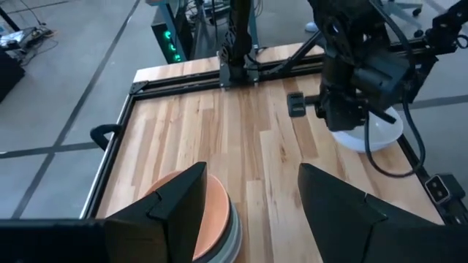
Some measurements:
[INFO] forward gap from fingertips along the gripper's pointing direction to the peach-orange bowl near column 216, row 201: 21.4 cm
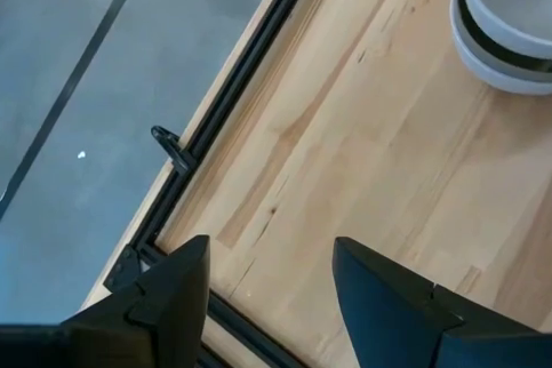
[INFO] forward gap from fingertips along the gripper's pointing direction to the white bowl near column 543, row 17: 26.2 cm
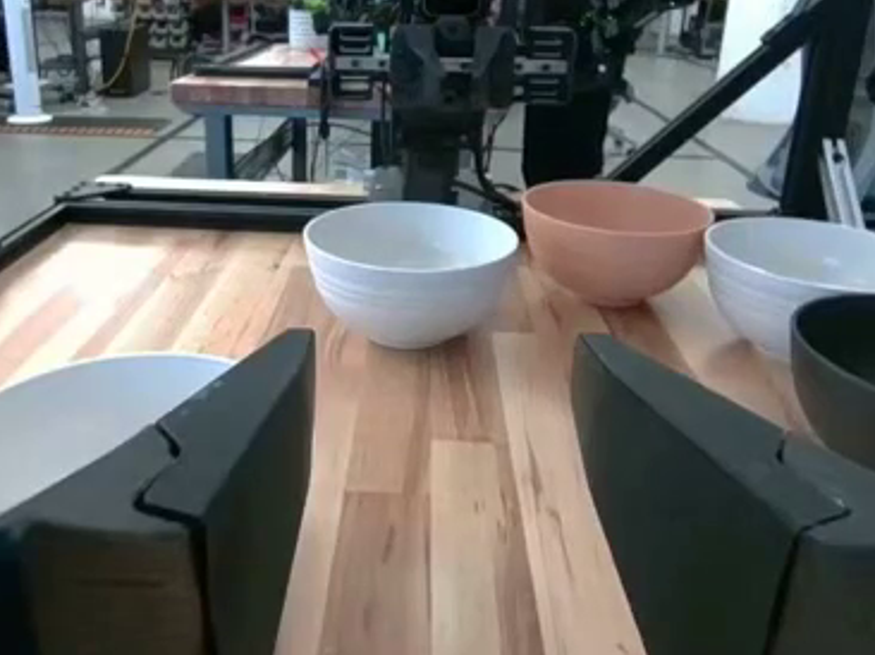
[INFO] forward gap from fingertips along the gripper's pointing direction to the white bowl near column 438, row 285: 34.2 cm
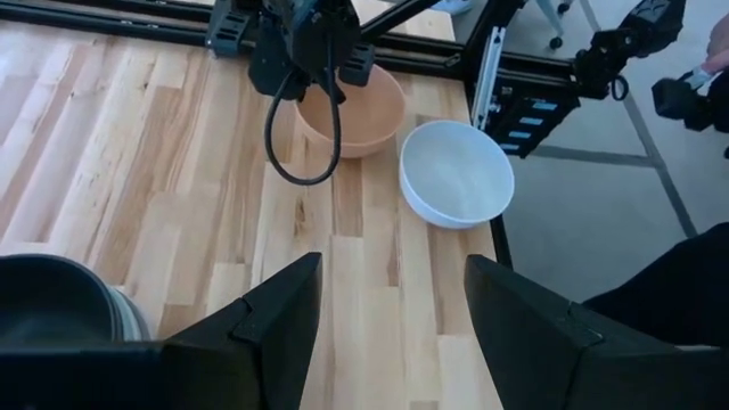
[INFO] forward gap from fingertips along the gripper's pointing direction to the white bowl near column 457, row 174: 40.3 cm
